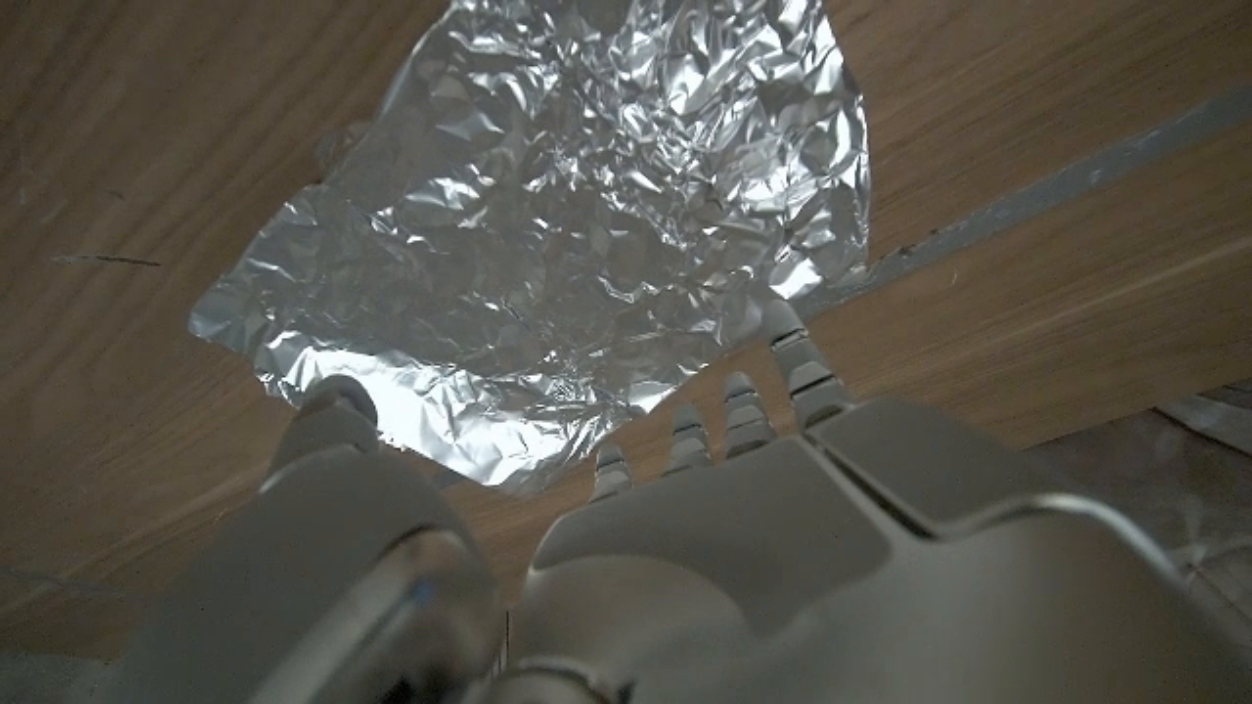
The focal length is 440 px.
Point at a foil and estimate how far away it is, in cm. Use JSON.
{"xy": [597, 184], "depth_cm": 17.6}
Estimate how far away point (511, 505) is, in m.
0.356
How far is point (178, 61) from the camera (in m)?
0.136
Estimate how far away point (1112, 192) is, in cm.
20.5
